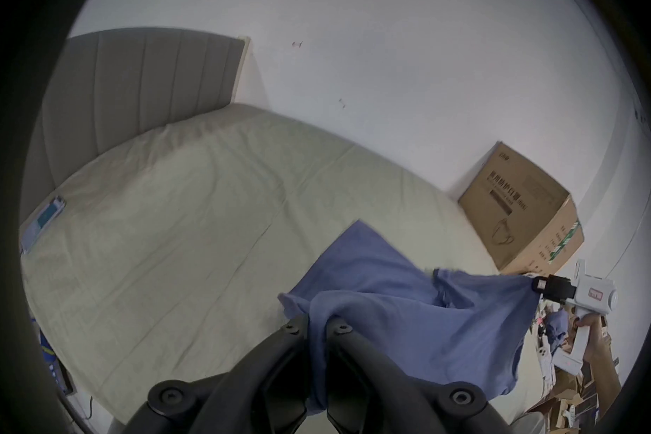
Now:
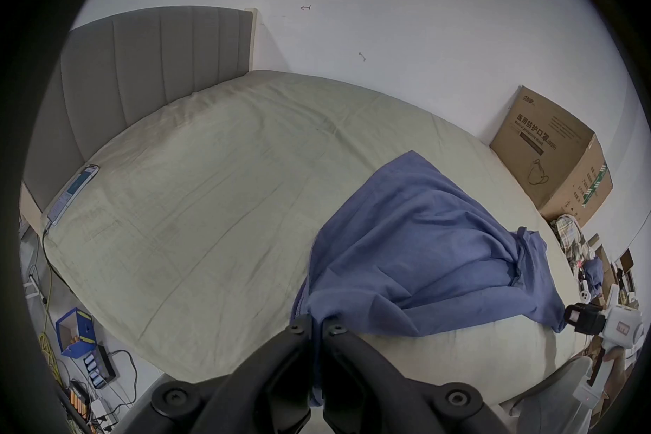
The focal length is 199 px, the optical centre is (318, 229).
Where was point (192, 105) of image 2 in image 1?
[159, 145]
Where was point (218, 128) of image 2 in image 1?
[173, 185]
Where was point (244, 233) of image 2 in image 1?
[175, 322]
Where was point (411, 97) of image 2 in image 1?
[384, 149]
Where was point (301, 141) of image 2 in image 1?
[246, 215]
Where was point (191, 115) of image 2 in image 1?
[154, 159]
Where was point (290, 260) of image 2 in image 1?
[210, 354]
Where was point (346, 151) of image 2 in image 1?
[288, 230]
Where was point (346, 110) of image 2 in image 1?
[307, 170]
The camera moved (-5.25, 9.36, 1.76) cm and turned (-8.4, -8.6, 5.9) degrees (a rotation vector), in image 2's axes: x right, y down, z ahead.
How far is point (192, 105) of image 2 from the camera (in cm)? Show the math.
Match in image 1: (159, 145)
Lens distortion: too large to triangulate
Estimated depth ≈ 41.2 cm
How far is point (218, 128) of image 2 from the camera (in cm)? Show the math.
Match in image 1: (173, 185)
Lens distortion: too large to triangulate
Estimated depth ≈ 33.9 cm
